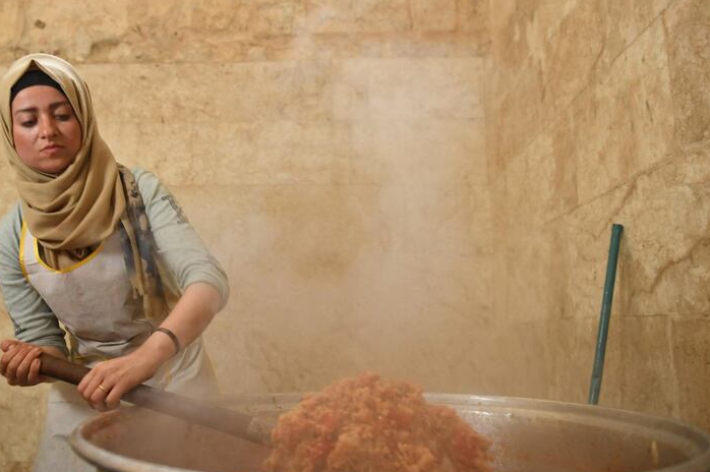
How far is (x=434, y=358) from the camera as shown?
9.92ft

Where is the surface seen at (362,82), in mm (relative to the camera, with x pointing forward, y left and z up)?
(3222, -43, 851)

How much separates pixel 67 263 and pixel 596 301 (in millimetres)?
1570

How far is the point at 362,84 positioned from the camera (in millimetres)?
3222

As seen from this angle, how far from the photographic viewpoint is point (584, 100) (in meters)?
1.86

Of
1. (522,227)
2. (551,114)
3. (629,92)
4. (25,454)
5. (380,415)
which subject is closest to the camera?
(380,415)

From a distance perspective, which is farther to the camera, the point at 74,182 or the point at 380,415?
the point at 74,182

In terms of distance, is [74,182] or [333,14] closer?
[74,182]

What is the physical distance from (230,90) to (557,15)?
6.05 feet

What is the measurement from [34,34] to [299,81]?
1574 millimetres

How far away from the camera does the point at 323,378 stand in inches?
120

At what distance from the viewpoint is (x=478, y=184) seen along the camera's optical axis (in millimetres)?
3154

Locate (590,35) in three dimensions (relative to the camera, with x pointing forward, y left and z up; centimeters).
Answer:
(182, -75, 64)

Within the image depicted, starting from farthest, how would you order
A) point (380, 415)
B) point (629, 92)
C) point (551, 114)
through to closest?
point (551, 114)
point (629, 92)
point (380, 415)

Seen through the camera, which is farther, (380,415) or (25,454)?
(25,454)

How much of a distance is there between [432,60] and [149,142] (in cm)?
165

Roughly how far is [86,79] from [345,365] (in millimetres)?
2176

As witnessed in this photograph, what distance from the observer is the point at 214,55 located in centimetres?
329

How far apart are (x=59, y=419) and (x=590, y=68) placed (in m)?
1.92

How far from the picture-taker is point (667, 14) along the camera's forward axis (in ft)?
4.45

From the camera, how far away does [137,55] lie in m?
3.32

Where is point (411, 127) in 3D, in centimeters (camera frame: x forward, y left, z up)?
(320, -31, 60)

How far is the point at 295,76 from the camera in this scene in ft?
10.7
